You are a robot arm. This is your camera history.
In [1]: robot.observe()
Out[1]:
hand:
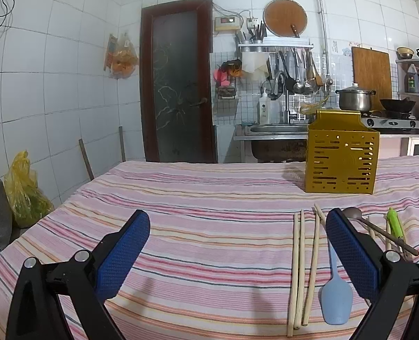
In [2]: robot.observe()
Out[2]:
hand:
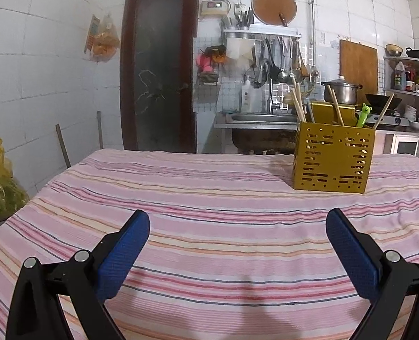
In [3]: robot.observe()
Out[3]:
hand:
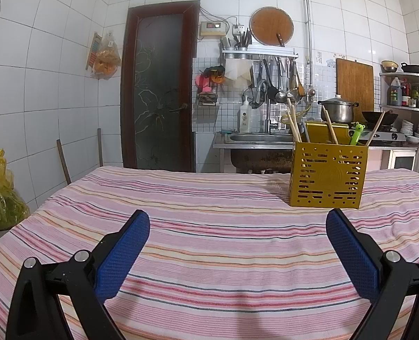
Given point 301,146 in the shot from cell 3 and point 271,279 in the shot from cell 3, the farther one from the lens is point 301,146 in the shot from cell 3.
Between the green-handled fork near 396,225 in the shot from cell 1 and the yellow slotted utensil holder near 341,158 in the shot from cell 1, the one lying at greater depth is the yellow slotted utensil holder.
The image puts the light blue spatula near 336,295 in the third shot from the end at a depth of 16 cm.
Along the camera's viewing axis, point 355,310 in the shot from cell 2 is 14 cm out.
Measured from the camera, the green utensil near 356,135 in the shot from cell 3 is 38 cm away.
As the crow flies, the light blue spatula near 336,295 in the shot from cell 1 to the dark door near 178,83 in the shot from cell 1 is 179 cm.
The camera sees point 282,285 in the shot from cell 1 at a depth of 19 cm.
